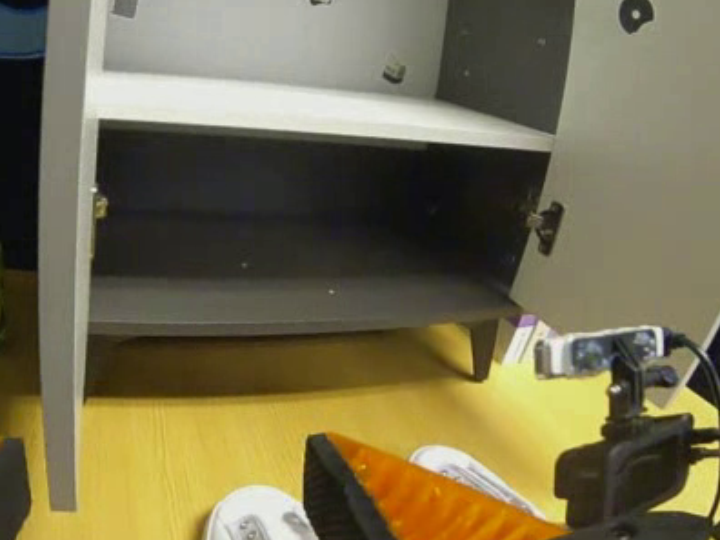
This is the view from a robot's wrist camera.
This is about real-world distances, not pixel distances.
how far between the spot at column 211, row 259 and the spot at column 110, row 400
8 inches.
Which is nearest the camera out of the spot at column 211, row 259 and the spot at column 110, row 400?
The spot at column 110, row 400.
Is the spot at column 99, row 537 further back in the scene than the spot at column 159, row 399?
No.
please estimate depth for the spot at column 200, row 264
23 inches.
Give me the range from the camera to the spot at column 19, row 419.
18 inches.
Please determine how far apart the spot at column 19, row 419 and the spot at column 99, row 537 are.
6 inches.
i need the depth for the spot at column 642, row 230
19 inches.
